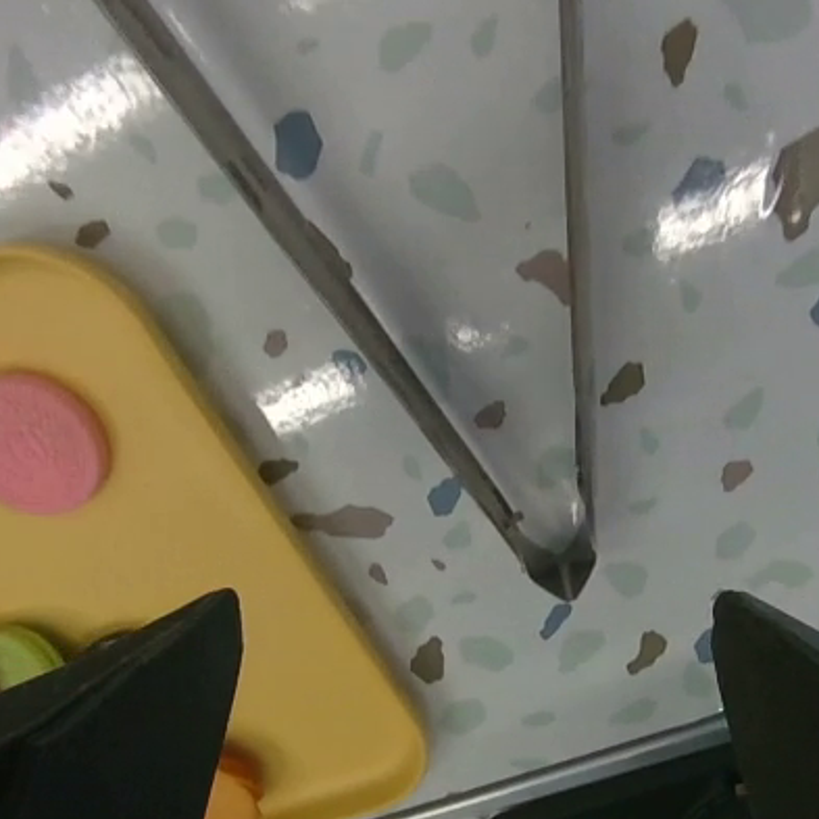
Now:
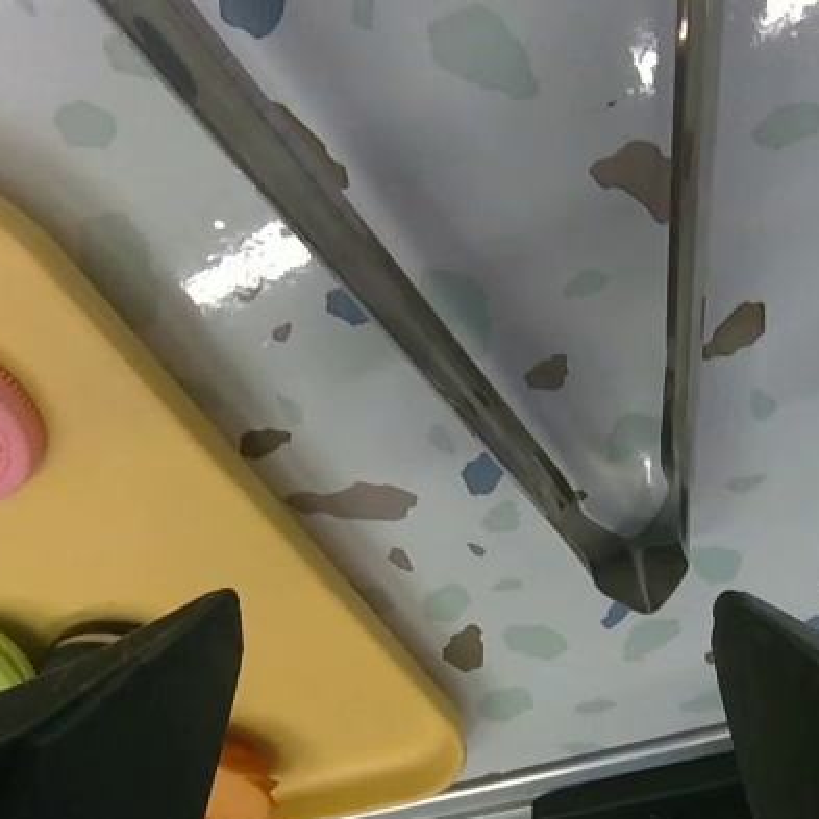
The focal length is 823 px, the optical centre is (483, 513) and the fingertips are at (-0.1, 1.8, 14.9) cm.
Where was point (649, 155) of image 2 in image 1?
[554, 259]
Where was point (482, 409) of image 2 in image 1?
[445, 440]
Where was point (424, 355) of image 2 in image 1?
[403, 394]
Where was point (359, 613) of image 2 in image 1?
[344, 623]
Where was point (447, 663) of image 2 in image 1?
[413, 675]
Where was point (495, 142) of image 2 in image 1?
[453, 250]
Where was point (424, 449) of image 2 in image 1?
[399, 476]
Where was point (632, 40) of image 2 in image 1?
[539, 184]
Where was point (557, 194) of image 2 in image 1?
[494, 285]
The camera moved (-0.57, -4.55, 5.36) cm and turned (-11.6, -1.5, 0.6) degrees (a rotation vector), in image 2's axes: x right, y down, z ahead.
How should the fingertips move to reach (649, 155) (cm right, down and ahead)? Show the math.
In image 1: (554, 259)
Lens distortion: small
Without the rotation = (554, 259) rotated by (11.6, 1.5, -0.6) degrees = (579, 59)
Shift in y = 59 - 155 = -96 px
Pixels from centre = 59 - 513 = -454 px
Depth = (focal length * move down - pixels from centre * move ahead) / shift = (823 * (-4.55) - (-454) * 5.36) / (-96) = (-3744.65 - (-2433.44)) / (-96) = -1311.21 / (-96) = 13.7 cm
Right of the camera = (x - centre x) * depth / focal length = (649 - 483) * 13.7 / 823 = 2.8 cm
Down from the camera = (y - centre y) * depth / focal length = (155 - 513) * 13.7 / 823 = -6.0 cm
Offset = (right, down, depth) - fingertips = (2.8, -6.0, 13.7) - (-0.1, 1.8, 14.9) = (2.9, -7.8, -1.2) cm
Between the fingers? no
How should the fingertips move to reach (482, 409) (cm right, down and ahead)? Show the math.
In image 1: (445, 440)
Lens distortion: small
Without the rotation = (445, 440) rotated by (11.6, 1.5, -0.6) degrees = (464, 267)
Shift in y = 267 - 409 = -142 px
Pixels from centre = 267 - 513 = -246 px
Depth = (focal length * move down - pixels from centre * move ahead) / shift = (823 * (-4.55) - (-246) * 5.36) / (-142) = (-3744.65 - (-1318.56)) / (-142) = -2426.09 / (-142) = 17.1 cm
Right of the camera = (x - centre x) * depth / focal length = (482 - 483) * 17.1 / 823 = 0.0 cm
Down from the camera = (y - centre y) * depth / focal length = (409 - 513) * 17.1 / 823 = -2.2 cm
Offset = (right, down, depth) - fingertips = (0.0, -2.2, 17.1) - (-0.1, 1.8, 14.9) = (0.1, -4.0, 2.2) cm
Between the fingers? no
